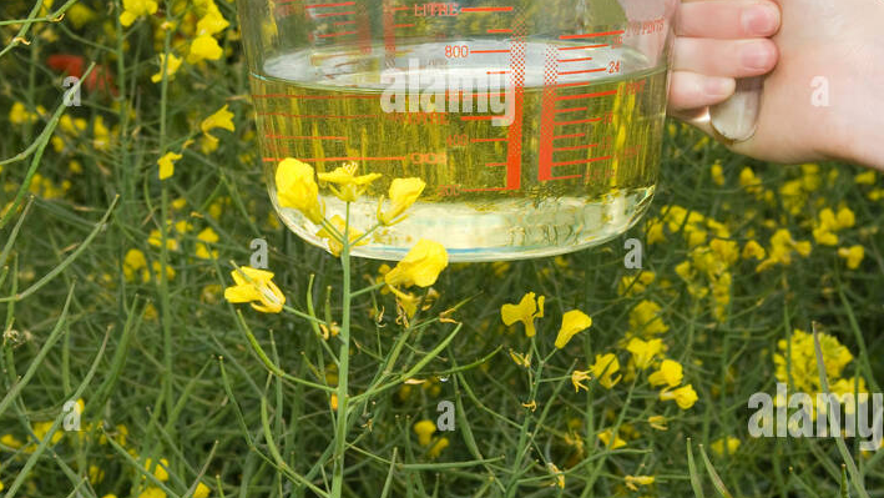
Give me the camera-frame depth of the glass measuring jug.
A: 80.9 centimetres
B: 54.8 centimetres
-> B
